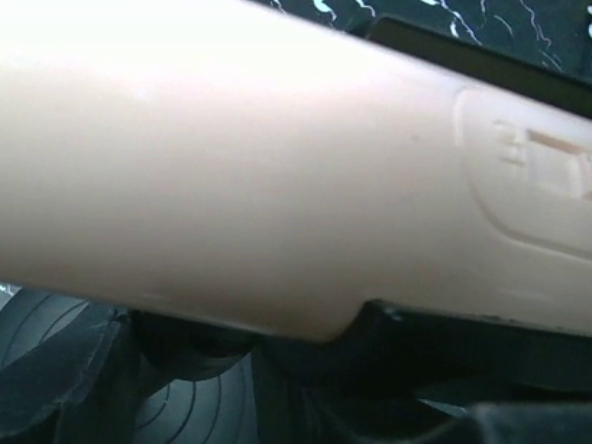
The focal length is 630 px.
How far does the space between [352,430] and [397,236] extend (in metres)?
0.020

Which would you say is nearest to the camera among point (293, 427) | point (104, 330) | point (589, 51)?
point (293, 427)

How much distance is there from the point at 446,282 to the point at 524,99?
2.5 centimetres

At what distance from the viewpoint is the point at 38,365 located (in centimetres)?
9.0

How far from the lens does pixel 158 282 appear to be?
6.1 cm

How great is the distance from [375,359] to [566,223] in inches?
0.94

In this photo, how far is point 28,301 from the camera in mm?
226

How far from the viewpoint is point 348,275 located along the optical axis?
0.062m

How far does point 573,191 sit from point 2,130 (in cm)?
5.7

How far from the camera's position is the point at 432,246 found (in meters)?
0.064

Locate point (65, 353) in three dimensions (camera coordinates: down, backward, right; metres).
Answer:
(0.021, -0.095, -0.036)

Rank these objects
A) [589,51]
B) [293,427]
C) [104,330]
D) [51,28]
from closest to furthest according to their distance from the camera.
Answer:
[51,28]
[293,427]
[104,330]
[589,51]

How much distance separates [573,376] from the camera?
0.070 metres

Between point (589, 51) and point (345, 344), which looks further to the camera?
point (589, 51)

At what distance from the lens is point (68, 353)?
0.095 m

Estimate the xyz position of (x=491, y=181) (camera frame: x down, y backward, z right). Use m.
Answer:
(-0.004, -0.065, 0.019)

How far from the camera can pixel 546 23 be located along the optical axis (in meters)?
0.415

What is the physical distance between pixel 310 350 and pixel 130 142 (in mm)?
30

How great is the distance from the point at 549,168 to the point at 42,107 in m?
0.051

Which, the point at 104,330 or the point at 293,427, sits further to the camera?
the point at 104,330

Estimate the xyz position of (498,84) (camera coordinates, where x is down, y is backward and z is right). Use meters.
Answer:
(-0.017, -0.080, 0.024)

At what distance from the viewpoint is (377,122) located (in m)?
0.063

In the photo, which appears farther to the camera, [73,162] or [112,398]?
[112,398]
